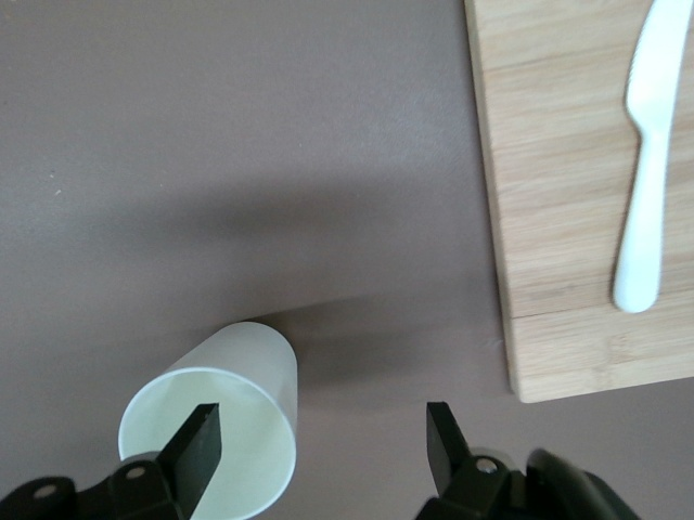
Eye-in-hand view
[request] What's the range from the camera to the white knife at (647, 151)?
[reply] 209 millimetres
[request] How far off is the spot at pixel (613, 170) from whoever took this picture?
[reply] 213 millimetres
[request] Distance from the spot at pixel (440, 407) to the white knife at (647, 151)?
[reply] 172 millimetres
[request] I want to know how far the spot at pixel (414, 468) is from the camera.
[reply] 270 millimetres
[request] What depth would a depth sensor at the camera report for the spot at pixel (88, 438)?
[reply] 267 millimetres
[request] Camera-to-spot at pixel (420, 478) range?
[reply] 271 millimetres
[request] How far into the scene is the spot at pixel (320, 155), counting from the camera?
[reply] 229 millimetres
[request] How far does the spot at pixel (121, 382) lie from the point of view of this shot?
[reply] 259 millimetres
